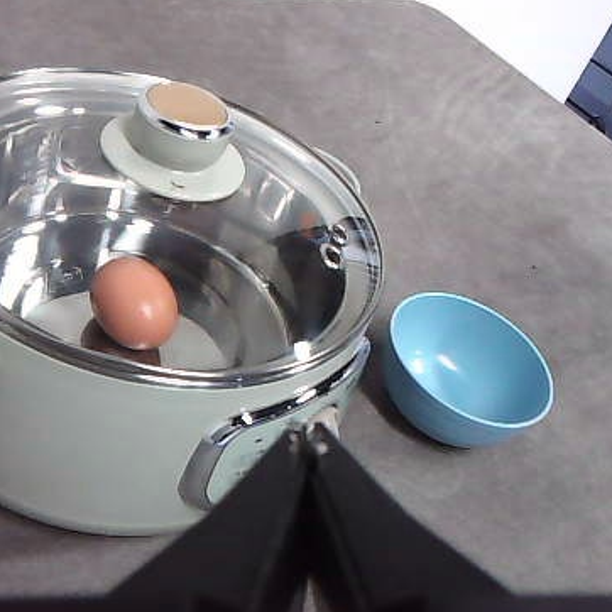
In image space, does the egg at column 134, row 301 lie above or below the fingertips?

above

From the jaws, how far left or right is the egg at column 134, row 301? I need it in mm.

93 left

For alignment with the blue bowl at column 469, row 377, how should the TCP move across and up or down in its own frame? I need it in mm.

116 right, 176 down

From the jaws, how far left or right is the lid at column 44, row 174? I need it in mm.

148 left

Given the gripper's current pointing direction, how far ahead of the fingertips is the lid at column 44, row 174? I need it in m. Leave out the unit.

0.315

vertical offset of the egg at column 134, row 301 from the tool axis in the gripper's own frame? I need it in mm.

77 down

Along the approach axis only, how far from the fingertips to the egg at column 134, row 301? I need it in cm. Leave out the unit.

27.0

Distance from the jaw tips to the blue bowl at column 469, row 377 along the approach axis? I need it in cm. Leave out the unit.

37.7

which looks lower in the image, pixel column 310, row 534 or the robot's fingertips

pixel column 310, row 534

